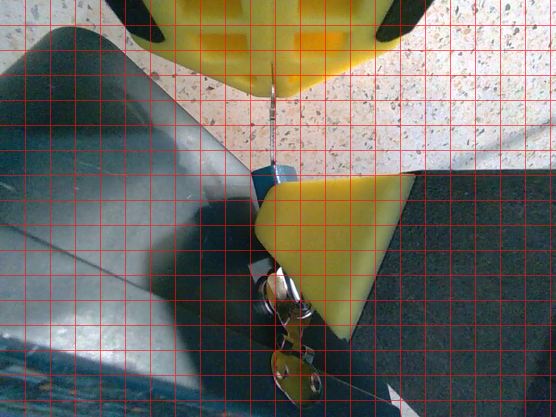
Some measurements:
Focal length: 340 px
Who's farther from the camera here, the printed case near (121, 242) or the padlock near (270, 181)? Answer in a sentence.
Between the printed case near (121, 242) and the padlock near (270, 181), the object deeper in the scene is the padlock.

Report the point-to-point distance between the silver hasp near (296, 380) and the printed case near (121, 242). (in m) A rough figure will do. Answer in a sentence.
The direct distance between the silver hasp near (296, 380) and the printed case near (121, 242) works out to 0.05 metres.

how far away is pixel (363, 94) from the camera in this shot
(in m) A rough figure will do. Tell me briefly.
Pixel (363, 94) lies at roughly 0.17 metres from the camera.

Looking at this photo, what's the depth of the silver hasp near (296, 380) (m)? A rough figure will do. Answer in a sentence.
From where the picture was taken, the silver hasp near (296, 380) is about 0.08 metres away.

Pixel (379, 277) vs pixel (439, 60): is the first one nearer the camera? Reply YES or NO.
YES.

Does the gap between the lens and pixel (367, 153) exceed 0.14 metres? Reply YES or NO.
YES.

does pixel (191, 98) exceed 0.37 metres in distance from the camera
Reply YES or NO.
NO.

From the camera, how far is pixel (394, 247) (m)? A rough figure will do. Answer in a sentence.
From the viewpoint of this photo, pixel (394, 247) is 0.06 metres away.

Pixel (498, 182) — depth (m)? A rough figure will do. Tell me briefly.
Pixel (498, 182) appears at a camera distance of 0.06 metres.

